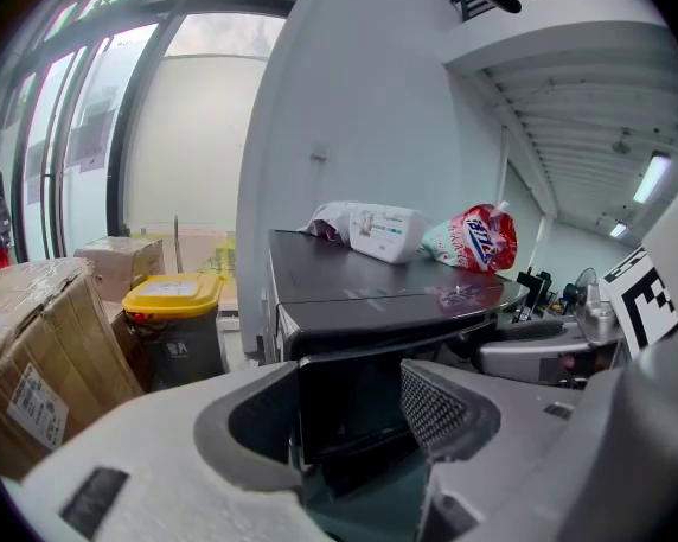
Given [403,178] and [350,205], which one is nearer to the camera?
[350,205]

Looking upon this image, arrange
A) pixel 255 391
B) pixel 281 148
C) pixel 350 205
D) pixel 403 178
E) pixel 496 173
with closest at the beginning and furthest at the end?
pixel 255 391 < pixel 350 205 < pixel 281 148 < pixel 403 178 < pixel 496 173

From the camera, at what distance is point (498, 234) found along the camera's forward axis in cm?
38.9

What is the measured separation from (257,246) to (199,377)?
705 millimetres

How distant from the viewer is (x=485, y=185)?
4.712 feet

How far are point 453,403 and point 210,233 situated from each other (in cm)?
132.7

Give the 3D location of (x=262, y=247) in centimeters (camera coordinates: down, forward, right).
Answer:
(-12.5, 89.5, -40.0)

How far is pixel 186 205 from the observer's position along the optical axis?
899 mm

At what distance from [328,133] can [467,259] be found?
0.917 metres

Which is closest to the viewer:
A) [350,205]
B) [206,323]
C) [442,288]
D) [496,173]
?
[442,288]

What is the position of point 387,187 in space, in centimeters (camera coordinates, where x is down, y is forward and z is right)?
(-52.8, 104.7, 29.9)

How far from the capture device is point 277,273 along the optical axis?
0.178 meters

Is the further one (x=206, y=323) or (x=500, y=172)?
(x=500, y=172)

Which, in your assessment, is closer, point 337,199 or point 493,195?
point 337,199

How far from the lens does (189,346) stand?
56.2cm

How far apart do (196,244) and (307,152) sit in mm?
899

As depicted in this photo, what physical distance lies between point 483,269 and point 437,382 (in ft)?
1.566

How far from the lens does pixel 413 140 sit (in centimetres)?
100.1

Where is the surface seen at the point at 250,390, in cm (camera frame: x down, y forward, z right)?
(5.6, 7.0, -4.2)

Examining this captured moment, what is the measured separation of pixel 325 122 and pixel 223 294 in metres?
1.290

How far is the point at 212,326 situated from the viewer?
2.000ft

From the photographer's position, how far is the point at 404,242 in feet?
0.911

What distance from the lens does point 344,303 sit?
140 mm
